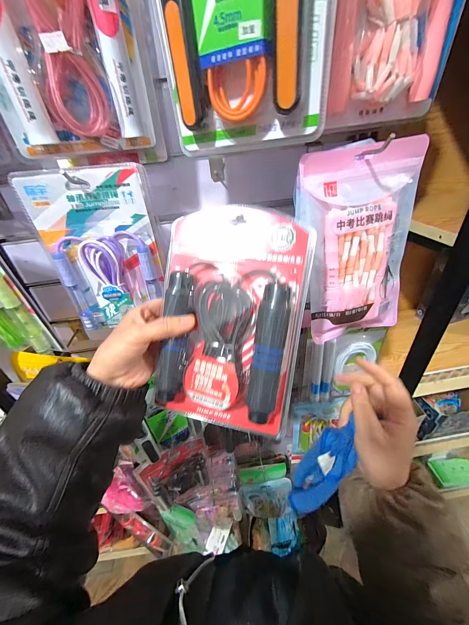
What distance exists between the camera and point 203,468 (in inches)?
23.96

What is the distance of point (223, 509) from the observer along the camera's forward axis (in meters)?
0.708

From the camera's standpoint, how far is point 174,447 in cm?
55.4

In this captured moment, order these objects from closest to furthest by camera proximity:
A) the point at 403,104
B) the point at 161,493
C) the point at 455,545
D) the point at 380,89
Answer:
the point at 455,545 → the point at 380,89 → the point at 403,104 → the point at 161,493

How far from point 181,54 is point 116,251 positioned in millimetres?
222

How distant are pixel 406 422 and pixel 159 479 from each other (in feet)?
1.794

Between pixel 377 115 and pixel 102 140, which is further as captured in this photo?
pixel 377 115

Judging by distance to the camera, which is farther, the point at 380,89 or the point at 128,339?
the point at 380,89

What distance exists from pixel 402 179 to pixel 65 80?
406 millimetres

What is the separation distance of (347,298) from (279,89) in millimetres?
257

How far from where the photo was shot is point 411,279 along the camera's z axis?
798 mm

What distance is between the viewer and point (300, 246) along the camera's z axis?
27.0 centimetres

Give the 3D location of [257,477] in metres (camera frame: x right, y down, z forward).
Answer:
(0.068, 0.497, 0.719)

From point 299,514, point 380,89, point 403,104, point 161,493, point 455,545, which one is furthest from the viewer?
point 299,514

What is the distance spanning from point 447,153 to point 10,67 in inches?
32.65

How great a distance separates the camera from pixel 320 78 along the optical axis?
0.241 metres

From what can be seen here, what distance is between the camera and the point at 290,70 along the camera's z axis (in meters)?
0.229

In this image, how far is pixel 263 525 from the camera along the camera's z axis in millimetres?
982

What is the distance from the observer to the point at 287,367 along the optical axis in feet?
0.903

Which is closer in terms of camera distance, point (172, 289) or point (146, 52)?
point (172, 289)

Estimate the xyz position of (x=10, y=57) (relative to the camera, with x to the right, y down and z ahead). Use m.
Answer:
(-0.211, -0.239, 0.232)

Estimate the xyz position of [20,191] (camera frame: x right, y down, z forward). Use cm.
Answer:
(-25.8, -14.5, 29.4)

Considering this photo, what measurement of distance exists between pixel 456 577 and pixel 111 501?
2.134 ft
